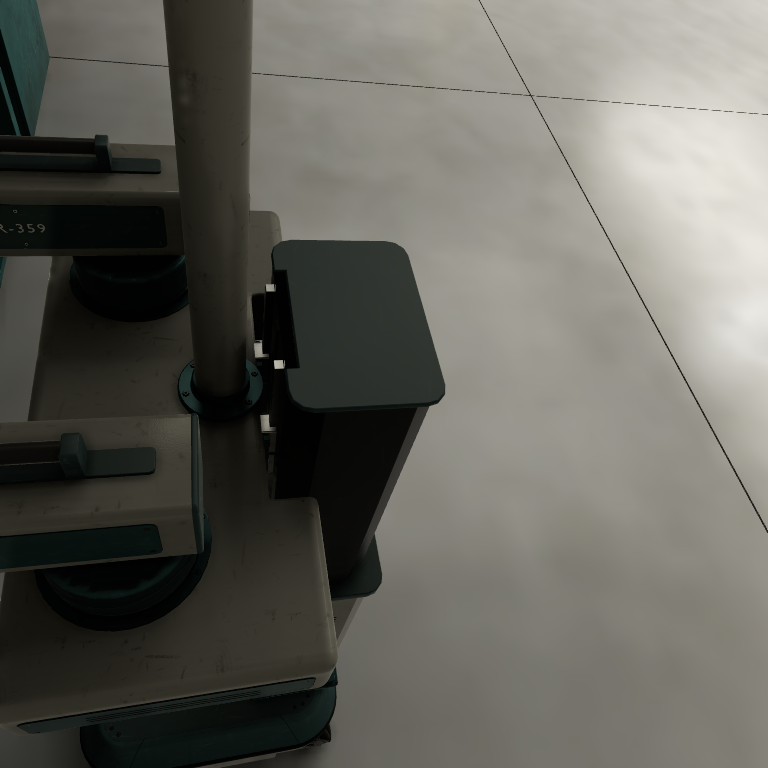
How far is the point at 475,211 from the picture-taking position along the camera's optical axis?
119.51 inches

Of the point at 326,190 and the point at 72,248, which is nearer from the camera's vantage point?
the point at 72,248

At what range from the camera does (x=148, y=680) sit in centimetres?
52.1

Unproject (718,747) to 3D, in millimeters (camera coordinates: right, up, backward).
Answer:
(943, -1024, -1810)

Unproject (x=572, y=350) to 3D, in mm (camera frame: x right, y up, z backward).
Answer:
(768, 137, -2618)

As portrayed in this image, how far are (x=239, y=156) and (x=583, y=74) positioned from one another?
4262 millimetres

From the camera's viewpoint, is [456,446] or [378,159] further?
[378,159]

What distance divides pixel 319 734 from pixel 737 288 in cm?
273.2

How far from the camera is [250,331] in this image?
749mm

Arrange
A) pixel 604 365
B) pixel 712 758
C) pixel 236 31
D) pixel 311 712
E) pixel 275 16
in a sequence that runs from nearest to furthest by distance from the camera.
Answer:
pixel 236 31 < pixel 311 712 < pixel 712 758 < pixel 604 365 < pixel 275 16

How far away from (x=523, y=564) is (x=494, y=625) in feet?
0.738

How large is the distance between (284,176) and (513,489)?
174.6cm

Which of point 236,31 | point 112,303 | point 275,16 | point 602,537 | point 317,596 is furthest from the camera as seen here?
point 275,16

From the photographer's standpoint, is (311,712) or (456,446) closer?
(311,712)

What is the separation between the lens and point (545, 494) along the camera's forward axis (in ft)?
7.191

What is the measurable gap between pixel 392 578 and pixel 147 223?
149.1cm

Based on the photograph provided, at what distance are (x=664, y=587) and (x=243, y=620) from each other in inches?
74.01

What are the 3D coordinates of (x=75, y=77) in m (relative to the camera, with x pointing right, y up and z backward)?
(-1.473, 1.463, -3.067)

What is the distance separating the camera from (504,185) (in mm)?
3202

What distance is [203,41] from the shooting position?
1.228 feet

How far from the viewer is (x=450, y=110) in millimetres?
3519

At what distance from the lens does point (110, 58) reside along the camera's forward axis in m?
3.211

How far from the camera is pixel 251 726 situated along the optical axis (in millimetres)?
1402
